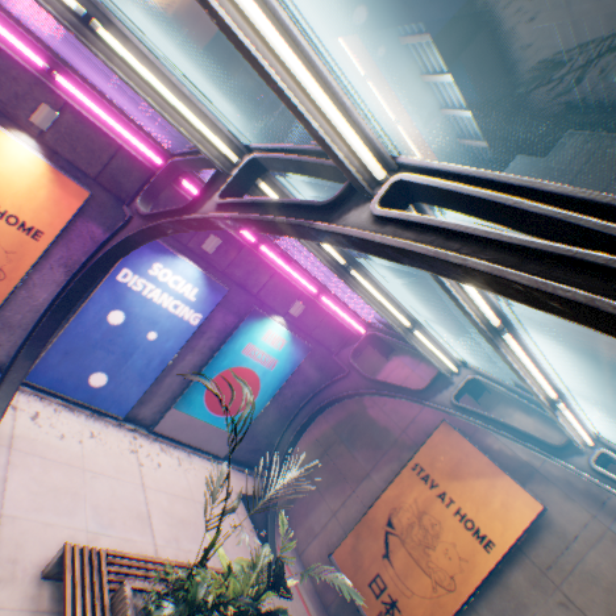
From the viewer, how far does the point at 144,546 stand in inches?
329

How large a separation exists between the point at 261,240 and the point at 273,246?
1.19 ft

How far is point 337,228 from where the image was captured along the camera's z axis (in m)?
3.36

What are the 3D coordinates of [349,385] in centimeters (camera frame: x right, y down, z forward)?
(113, 210, 1201)

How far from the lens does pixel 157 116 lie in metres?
8.40

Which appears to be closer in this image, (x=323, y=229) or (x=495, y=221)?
(x=495, y=221)

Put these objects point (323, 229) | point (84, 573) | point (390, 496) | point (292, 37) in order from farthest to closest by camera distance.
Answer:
point (390, 496) → point (84, 573) → point (323, 229) → point (292, 37)

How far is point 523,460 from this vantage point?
9.91 meters

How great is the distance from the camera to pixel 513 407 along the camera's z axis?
1055cm

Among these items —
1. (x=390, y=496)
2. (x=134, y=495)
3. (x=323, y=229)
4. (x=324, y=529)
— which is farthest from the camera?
(x=324, y=529)

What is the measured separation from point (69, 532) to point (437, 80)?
17500 mm

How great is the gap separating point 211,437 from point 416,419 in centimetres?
593

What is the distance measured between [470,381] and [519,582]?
395 centimetres

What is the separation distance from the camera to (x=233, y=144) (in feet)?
18.0

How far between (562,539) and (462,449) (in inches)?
90.8

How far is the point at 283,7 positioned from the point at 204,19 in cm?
446

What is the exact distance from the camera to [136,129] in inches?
290

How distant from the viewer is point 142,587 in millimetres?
6444

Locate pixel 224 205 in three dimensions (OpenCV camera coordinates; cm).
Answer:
(-106, -130, 517)

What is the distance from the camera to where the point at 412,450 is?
11.6 meters

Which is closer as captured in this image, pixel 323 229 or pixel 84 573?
pixel 323 229

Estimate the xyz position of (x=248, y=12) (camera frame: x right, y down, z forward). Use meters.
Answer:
(-0.36, -1.75, 2.36)
